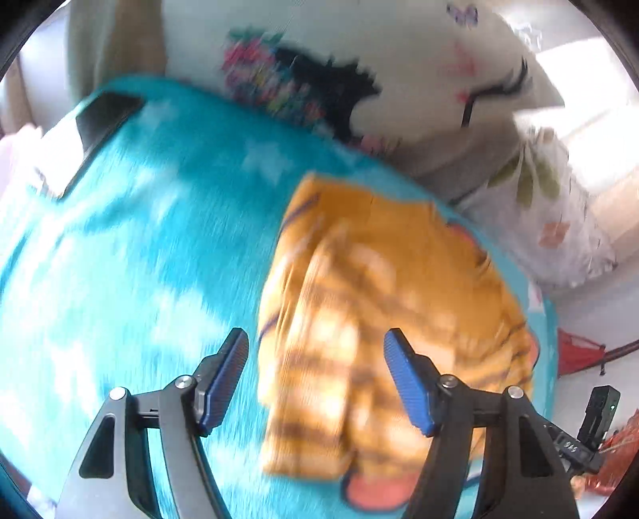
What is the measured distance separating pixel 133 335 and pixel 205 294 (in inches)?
2.60

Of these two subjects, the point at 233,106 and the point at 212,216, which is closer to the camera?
the point at 212,216

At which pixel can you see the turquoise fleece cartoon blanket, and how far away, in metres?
[152, 248], 0.163 metres

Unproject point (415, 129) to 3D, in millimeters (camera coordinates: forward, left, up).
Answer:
(235, -114, 157)

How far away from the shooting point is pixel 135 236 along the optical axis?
159 millimetres

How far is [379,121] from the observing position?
0.736 ft

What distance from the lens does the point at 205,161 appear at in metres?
0.207

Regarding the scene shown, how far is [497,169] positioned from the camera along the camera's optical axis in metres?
0.264

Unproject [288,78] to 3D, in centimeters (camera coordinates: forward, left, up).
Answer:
(17.7, 2.5, 17.3)

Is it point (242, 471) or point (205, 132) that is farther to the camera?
point (205, 132)

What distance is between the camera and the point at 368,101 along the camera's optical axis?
194 mm

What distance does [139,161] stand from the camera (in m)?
0.177

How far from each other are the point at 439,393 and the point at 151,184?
248 millimetres

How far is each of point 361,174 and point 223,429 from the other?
0.989 feet

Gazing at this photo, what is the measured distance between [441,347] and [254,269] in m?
0.193

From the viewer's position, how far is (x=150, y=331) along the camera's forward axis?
0.144 meters

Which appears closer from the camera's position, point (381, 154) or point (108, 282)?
point (108, 282)

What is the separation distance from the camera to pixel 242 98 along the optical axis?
0.223 metres
